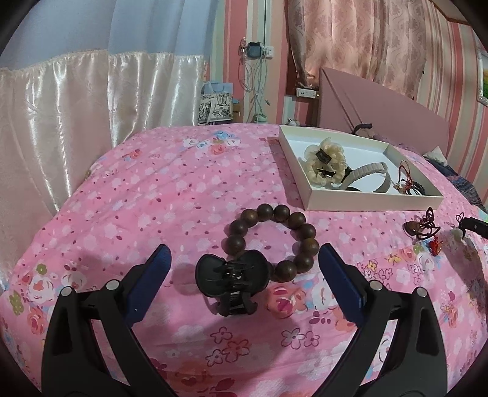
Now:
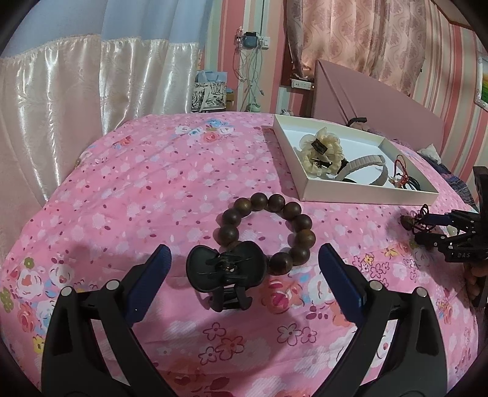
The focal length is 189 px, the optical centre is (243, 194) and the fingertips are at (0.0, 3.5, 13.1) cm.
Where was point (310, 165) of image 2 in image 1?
[315, 175]
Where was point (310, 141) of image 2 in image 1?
[314, 151]
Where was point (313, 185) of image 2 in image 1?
[317, 195]
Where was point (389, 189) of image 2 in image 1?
[392, 196]
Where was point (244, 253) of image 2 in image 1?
[249, 261]
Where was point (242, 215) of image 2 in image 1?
[248, 225]
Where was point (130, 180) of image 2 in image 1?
[141, 192]
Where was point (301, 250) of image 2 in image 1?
[305, 258]
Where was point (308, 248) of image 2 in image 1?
[312, 256]
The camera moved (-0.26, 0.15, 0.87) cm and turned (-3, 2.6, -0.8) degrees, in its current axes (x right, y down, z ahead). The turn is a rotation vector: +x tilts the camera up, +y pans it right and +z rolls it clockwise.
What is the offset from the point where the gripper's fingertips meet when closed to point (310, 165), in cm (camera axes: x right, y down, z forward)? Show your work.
Match in image 1: (315, 175)
Lens distortion: small
With the camera's turn undone = (315, 175) rotated by (3, -2.6, 0.8) degrees = (306, 166)
Shift in x = 306 − 310 = -4 px, too small to triangulate
Estimated depth ≈ 26.6 cm
Right of the camera ≈ 9.9 cm
Down from the camera ≈ -4.3 cm
Offset = (right, down, depth) − fingertips = (9.9, -4.3, 26.6) − (0.0, 3.5, 13.1) = (9.9, -7.8, 13.5) cm
Between the fingers? no
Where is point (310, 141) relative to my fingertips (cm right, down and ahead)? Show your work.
Match in image 1: (314, 151)
Lens distortion: small
With the camera's turn undone = (314, 151) rotated by (3, -2.6, 0.8) degrees = (306, 142)
Shift in x = 306 − 310 = -4 px, too small to triangulate
Estimated depth ≈ 28.8 cm
Right of the camera ≈ 10.9 cm
Down from the camera ≈ -8.8 cm
Offset = (right, down, depth) − fingertips = (10.9, -8.8, 28.8) − (0.0, 3.5, 13.1) = (10.9, -12.3, 15.7) cm
Between the fingers? no
